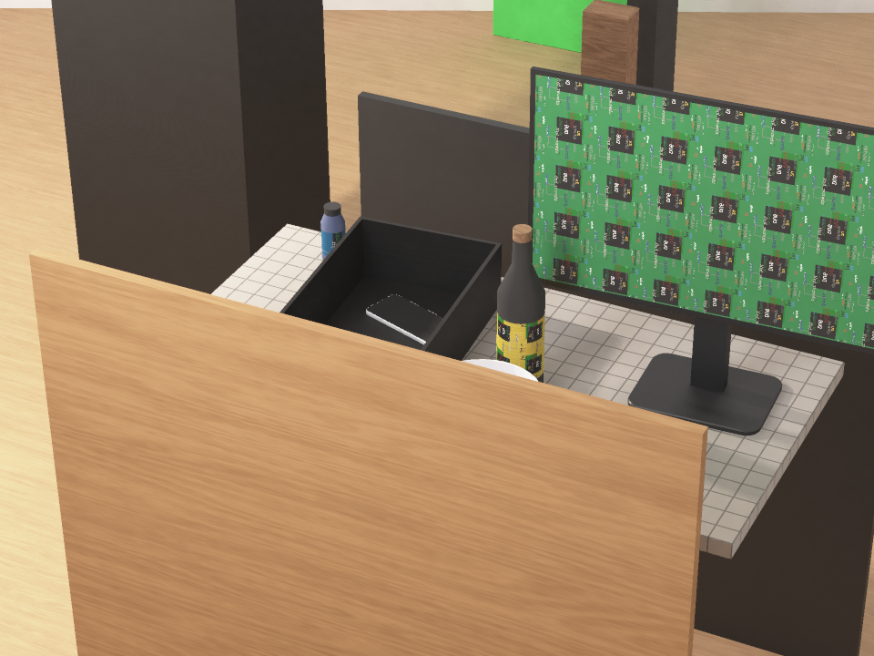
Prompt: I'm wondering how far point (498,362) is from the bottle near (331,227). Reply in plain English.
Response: Roughly 51 centimeters in a straight line.

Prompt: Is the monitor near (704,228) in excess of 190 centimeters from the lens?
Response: yes

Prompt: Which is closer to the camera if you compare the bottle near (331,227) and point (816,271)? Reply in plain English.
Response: Point (816,271).

